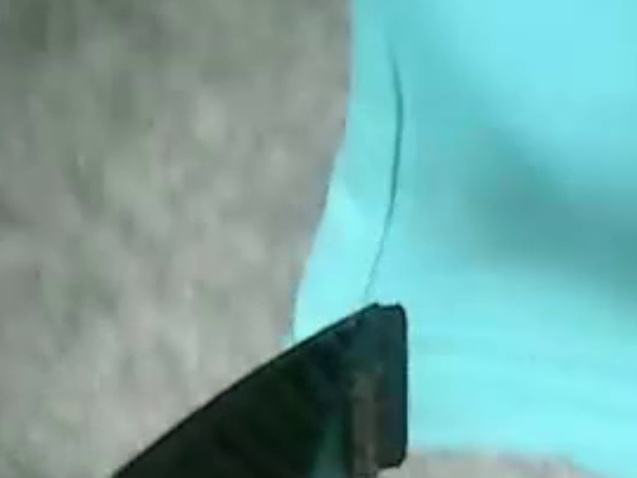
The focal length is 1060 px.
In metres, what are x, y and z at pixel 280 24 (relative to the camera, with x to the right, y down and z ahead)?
(-0.005, -0.026, 0.130)

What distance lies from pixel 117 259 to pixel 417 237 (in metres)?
0.04

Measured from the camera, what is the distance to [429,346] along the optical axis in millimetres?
164

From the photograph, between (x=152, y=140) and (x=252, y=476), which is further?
(x=152, y=140)

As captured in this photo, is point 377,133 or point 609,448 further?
point 609,448

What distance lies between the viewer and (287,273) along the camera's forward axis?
15.8cm

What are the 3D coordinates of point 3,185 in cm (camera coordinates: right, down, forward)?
(-4.2, -0.7, 15.3)

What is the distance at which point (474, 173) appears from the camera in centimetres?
14.1

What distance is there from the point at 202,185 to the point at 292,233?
0.01 m

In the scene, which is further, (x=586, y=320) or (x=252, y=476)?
(x=586, y=320)

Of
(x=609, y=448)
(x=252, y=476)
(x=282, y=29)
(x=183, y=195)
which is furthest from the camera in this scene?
(x=609, y=448)

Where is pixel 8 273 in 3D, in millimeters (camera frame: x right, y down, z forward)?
(-44, 5, 164)

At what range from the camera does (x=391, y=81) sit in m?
0.13

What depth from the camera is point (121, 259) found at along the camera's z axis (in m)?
0.16

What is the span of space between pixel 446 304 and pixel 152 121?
0.163ft

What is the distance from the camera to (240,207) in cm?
15.1

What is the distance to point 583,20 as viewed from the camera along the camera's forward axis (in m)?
0.12

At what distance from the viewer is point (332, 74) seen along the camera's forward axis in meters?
0.13

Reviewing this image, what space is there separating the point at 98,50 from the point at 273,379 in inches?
1.91

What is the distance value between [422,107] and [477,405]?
0.192 feet

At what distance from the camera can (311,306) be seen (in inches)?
6.36

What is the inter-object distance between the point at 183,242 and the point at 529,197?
50mm

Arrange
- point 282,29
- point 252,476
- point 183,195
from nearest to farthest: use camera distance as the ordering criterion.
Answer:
point 252,476 < point 282,29 < point 183,195
